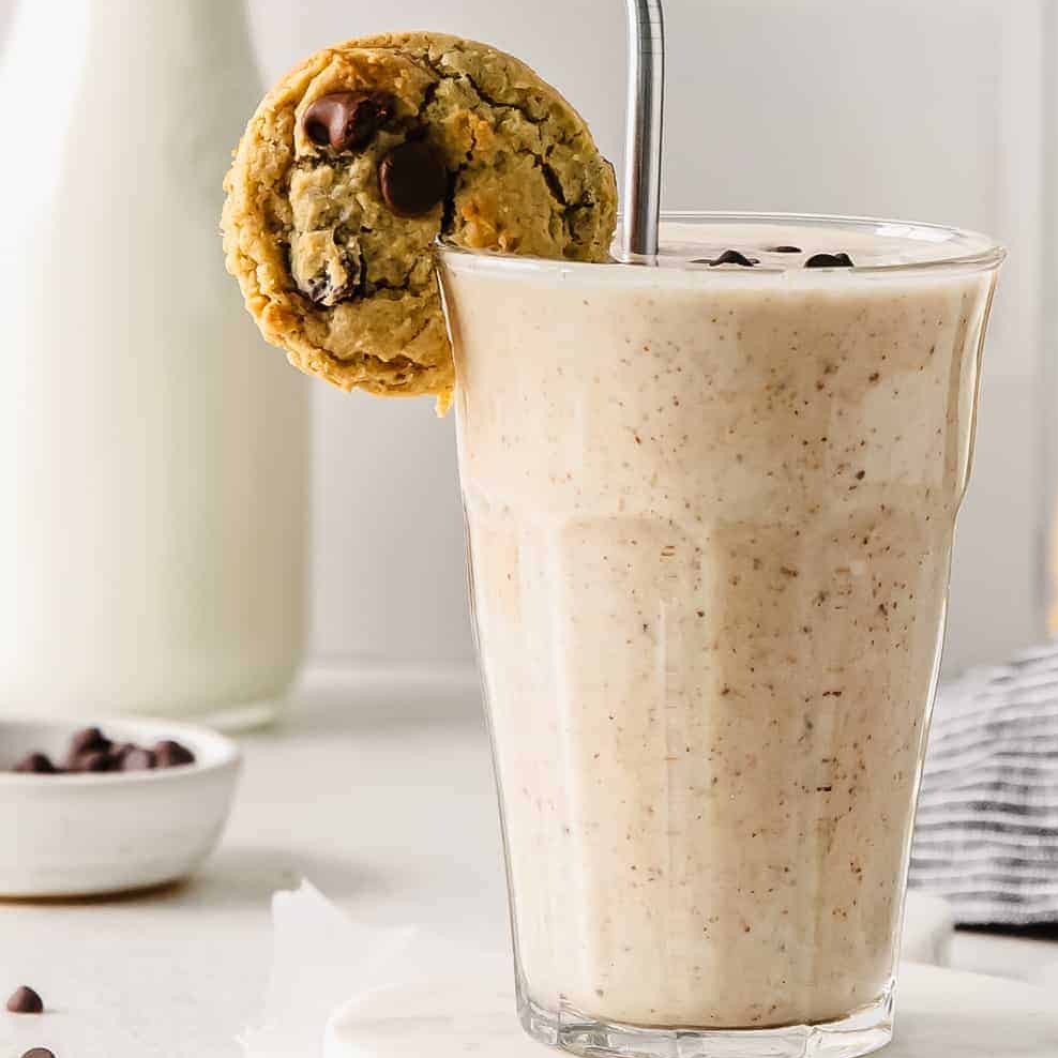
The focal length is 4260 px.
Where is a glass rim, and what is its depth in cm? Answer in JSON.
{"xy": [889, 227], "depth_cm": 73.1}
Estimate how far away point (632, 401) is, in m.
0.686
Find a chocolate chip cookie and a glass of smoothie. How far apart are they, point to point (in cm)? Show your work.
Chocolate chip cookie: at (397, 198), depth: about 69.1 cm
Glass of smoothie: at (713, 615), depth: about 69.1 cm
Gap across the image: about 8.5 cm
Depth gap = 69.1 - 69.1 = 0.0 cm
Distance = sqrt(gap across the image^2 + depth gap^2) = sqrt(8.5^2 + 0.0^2) = 8.5 cm
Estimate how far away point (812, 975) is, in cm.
70.9
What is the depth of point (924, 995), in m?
0.754
